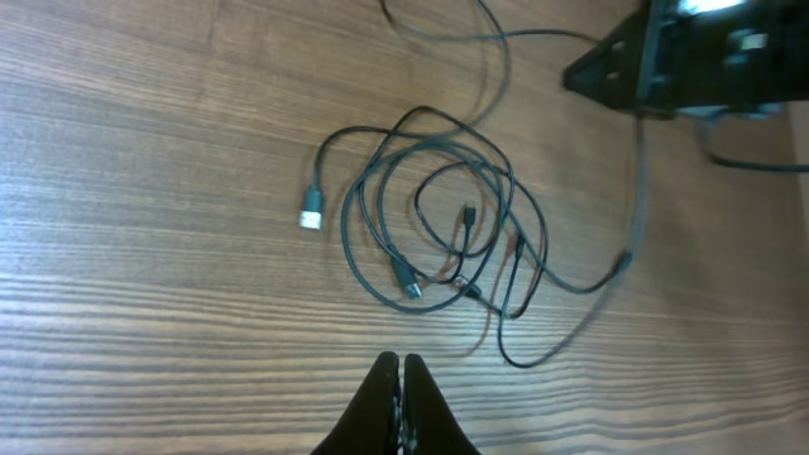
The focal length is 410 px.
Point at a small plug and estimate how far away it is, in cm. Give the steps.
Location: (312, 204)
Edge pixels: (309, 227), (317, 189)
Size in pixels = sqrt((317 - 309)^2 + (227 - 189)^2) = 39 px
Actual size: about 3.1 cm
Depth = focal length * actual size / size in pixels = 410 * 3.1 / 39 = 32.6 cm
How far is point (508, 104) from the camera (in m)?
0.436
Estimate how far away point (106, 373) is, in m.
0.249
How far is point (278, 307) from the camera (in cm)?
30.1
